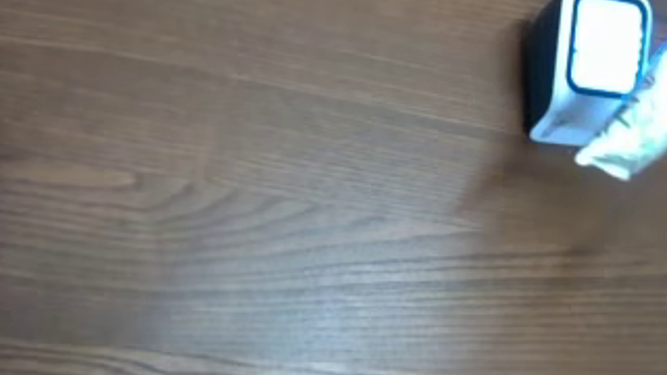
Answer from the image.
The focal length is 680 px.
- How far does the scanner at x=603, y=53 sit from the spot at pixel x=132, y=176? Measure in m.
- 0.38 m
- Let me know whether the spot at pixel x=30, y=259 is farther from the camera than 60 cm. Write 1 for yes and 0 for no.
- 0
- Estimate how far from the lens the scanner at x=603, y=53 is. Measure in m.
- 0.54 m
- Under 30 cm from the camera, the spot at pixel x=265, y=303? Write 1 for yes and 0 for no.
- 0
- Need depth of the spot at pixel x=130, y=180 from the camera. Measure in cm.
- 51 cm
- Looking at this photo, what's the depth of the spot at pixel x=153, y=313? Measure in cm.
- 49 cm
